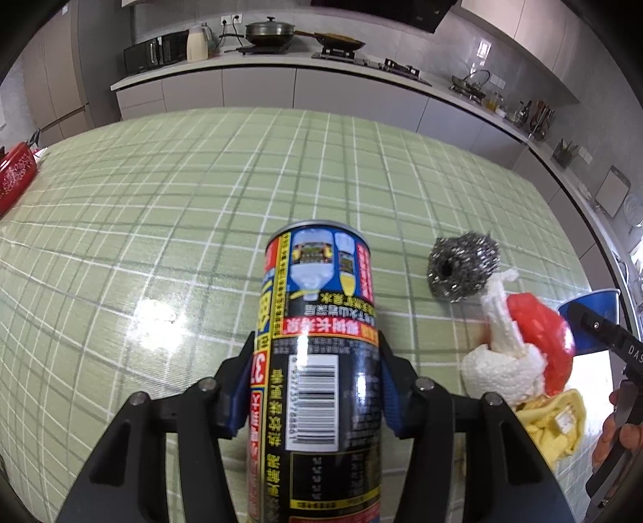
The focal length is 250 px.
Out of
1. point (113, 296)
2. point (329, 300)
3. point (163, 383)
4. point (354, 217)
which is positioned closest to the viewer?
point (329, 300)

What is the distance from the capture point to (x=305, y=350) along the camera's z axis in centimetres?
7.7

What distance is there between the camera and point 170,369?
0.12 m

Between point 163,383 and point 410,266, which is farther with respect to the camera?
point 410,266

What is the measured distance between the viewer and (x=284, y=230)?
0.10 metres

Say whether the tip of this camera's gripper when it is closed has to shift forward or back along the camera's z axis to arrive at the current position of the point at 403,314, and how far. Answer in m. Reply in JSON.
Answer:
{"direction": "forward", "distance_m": 0.026}

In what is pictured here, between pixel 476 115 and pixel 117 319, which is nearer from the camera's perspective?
pixel 117 319

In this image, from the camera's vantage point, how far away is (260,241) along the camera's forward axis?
0.17 meters

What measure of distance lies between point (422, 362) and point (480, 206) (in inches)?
8.73

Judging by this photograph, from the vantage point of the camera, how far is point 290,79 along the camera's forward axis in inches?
40.81

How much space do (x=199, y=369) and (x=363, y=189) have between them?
0.20 meters

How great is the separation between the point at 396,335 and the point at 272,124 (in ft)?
0.96

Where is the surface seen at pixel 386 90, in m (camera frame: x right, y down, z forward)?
(0.398, -1.028, 1.044)

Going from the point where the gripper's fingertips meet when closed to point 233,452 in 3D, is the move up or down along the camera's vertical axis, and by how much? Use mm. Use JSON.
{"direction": "down", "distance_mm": 59}

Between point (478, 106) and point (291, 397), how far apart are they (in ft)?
6.36

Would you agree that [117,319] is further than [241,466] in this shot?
Yes

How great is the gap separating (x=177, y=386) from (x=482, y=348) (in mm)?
177

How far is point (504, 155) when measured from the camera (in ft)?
3.97

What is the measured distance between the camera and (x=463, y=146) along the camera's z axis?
4.115 ft

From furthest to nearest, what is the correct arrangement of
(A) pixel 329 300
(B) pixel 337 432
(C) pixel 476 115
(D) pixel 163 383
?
(C) pixel 476 115 → (D) pixel 163 383 → (A) pixel 329 300 → (B) pixel 337 432

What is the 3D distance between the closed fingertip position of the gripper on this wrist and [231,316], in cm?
5.3

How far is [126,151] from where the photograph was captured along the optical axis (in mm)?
232

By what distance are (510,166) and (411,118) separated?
0.91 m

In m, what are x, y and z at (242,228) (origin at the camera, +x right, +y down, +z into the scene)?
(-0.056, -0.035, 0.178)

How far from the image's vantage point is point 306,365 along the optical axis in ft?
0.25

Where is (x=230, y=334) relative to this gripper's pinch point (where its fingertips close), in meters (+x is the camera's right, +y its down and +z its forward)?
(-0.050, 0.000, 0.005)

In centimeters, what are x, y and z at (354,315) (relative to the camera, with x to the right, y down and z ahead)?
(1.4, 1.5, 8.6)
